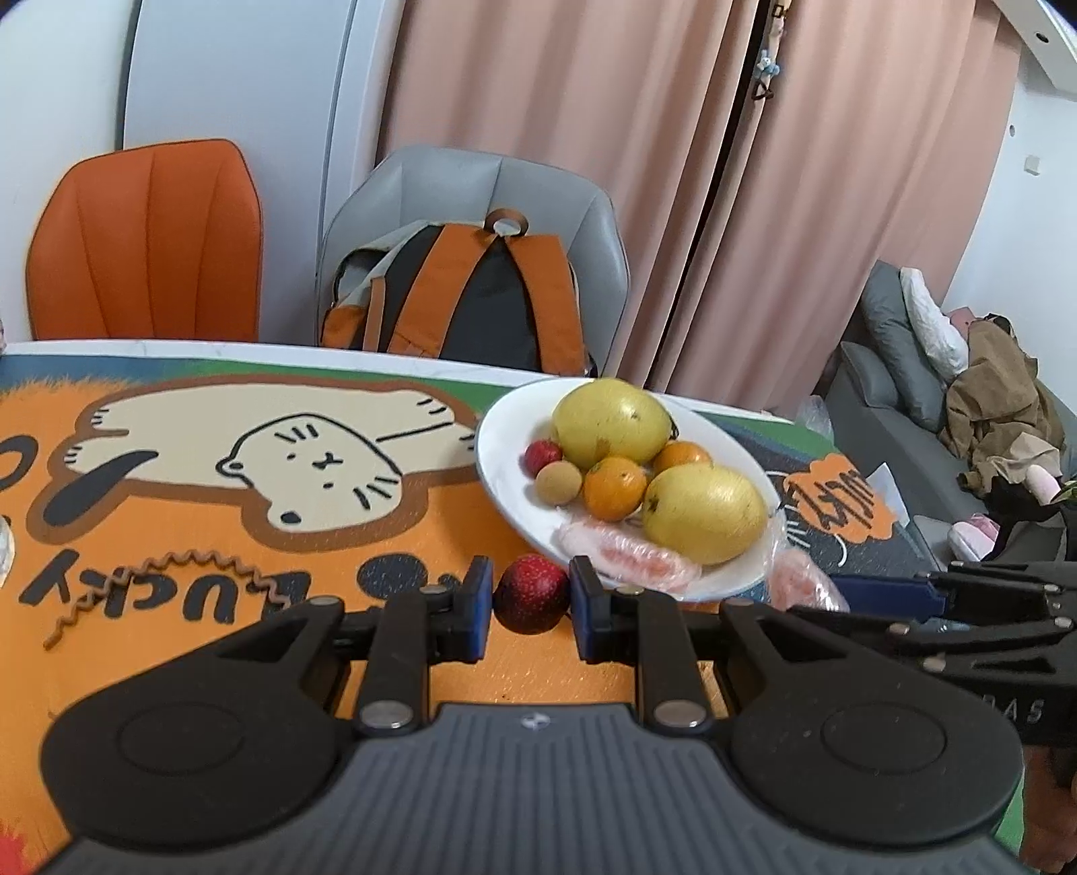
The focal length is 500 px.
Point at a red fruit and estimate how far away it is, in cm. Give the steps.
Position in the image: (532, 590)
Edge pixels: (515, 631), (550, 561)
Size in the image = sqrt((550 - 515)^2 + (631 - 561)^2) = 78 px
Physical size ≈ 2.2 cm
Depth = focal length * physical size / size in the image = 500 * 2.2 / 78 = 14.1 cm
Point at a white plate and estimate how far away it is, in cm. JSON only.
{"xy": [517, 421], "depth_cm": 33.4}
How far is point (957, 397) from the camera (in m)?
1.439
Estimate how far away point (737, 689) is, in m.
0.077
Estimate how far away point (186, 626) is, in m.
0.188
